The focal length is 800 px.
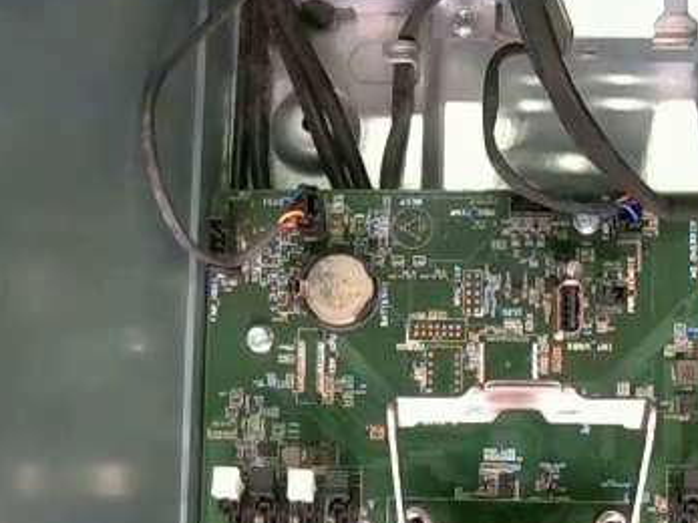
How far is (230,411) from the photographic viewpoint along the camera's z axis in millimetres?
237

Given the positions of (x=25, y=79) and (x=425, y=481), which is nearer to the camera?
(x=25, y=79)

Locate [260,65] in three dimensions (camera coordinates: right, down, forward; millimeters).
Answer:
(-27, -62, 266)

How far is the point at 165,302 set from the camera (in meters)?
0.22

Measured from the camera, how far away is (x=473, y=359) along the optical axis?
8.87 inches

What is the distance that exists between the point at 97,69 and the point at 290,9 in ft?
0.27

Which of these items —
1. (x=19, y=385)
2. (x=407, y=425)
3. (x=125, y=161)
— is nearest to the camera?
(x=19, y=385)

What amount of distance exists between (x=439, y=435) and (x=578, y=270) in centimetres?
6.1

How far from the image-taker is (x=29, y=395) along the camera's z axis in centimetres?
16.0

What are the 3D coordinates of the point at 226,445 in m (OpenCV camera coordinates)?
(-0.035, 0.054, 0.235)

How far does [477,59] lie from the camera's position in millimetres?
254

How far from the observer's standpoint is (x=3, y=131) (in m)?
0.16

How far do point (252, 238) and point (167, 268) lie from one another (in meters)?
0.03

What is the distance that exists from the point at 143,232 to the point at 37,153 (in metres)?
0.05

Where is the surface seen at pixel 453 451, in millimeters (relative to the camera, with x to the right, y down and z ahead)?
(30, 54, 222)

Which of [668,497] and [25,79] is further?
[668,497]

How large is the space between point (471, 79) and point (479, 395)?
100 mm

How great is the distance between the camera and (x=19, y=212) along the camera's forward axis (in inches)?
6.26

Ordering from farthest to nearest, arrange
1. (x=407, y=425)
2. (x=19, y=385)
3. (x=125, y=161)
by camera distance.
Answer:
(x=407, y=425)
(x=125, y=161)
(x=19, y=385)

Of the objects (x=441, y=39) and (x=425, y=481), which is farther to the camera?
(x=441, y=39)

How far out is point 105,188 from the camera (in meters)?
0.19

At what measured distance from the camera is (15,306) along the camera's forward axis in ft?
0.52

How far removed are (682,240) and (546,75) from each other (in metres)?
0.08
